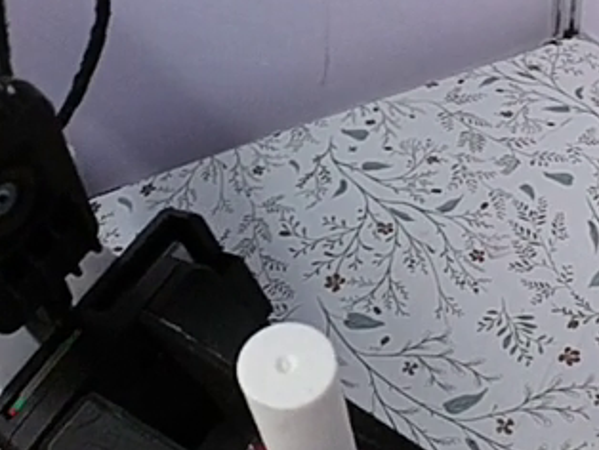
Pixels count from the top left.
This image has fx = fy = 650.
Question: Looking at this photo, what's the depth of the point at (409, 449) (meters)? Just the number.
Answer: 0.141

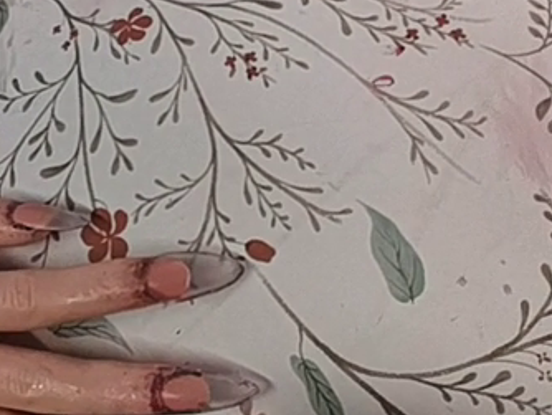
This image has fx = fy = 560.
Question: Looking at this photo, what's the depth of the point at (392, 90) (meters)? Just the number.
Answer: 0.150

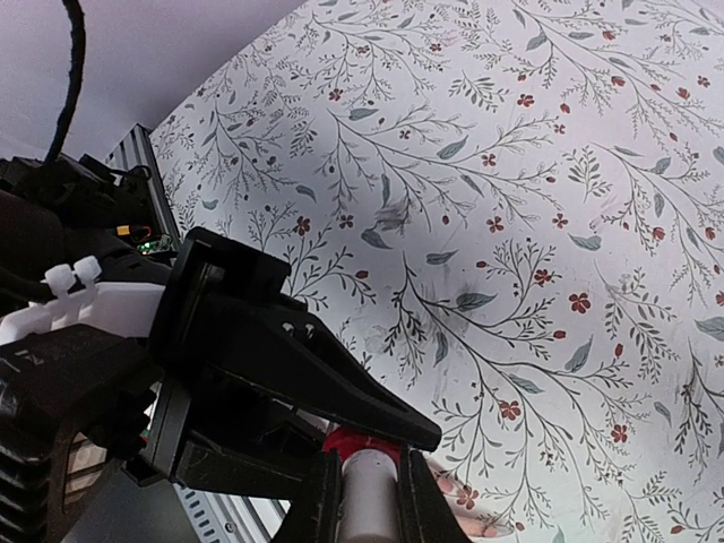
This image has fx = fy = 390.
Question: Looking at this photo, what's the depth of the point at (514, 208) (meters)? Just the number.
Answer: 0.300

